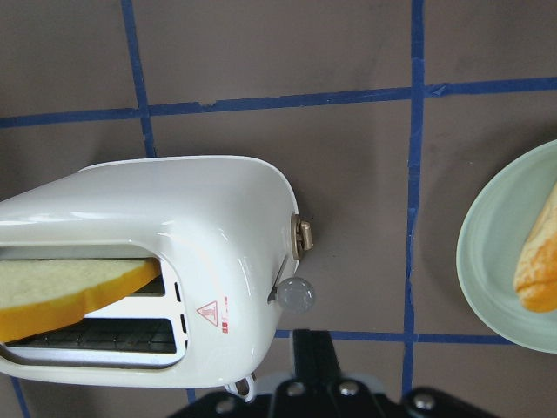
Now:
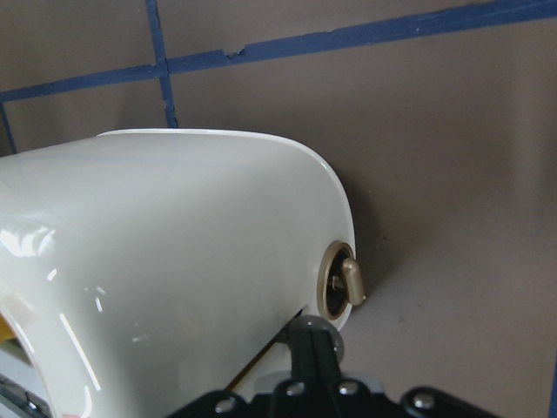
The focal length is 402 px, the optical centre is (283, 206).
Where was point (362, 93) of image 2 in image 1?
[297, 133]
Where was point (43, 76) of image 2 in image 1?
[5, 111]
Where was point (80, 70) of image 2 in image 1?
[54, 109]
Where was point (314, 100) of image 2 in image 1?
[266, 136]
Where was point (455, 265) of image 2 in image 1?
[353, 227]
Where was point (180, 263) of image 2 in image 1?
[250, 229]
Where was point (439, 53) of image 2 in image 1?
[340, 113]
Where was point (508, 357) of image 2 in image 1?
[382, 275]
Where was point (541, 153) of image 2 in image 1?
[391, 164]
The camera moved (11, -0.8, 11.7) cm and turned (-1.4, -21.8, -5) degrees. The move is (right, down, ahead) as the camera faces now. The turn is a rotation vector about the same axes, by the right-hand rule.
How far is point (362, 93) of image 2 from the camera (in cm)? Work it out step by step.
Same point in image 1: (297, 133)
Lens distortion: small
With the camera's turn undone = (297, 133) rotated by (1.4, 21.8, 5) degrees = (468, 124)
Shift in x = 468 − 362 = 106 px
Pixels from centre = 468 − 283 = 185 px
Depth = (focal length × move right − pixels from centre × move ahead) ÷ shift = (402 × 11 − 185 × 11.7) ÷ 106 = (4422 − 2164.5) ÷ 106 = 2257.5 ÷ 106 = 21.3 cm
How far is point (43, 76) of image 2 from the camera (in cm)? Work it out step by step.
Same point in image 1: (5, 111)
Lens distortion: small
With the camera's turn undone = (5, 111) rotated by (1.4, 21.8, 5) degrees = (198, 102)
Shift in x = 198 − 43 = 155 px
Pixels from centre = 198 − 283 = -85 px
Depth = (focal length × move right − pixels from centre × move ahead) ÷ shift = (402 × 11 − (-85) × 11.7) ÷ 155 = (4422 − (-994.5)) ÷ 155 = 5416.5 ÷ 155 = 34.9 cm
